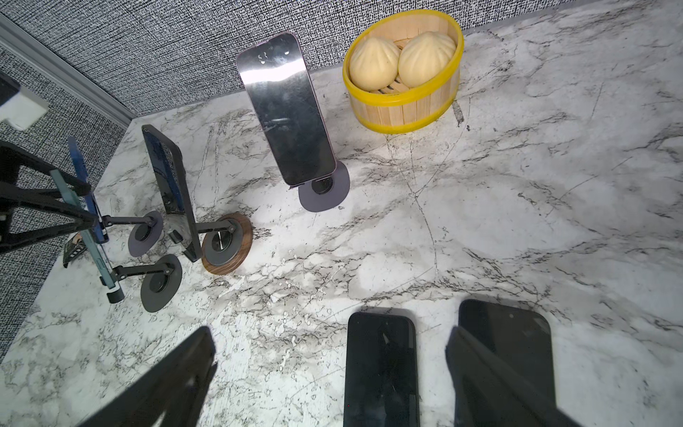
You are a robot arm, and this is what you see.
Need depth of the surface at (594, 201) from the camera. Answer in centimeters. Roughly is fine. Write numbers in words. Twenty-five centimetres.
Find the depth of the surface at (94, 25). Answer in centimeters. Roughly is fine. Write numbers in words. Fifty-one centimetres.
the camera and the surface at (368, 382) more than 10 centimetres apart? Yes.
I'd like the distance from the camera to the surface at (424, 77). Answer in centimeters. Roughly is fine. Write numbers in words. Thirty-two centimetres.
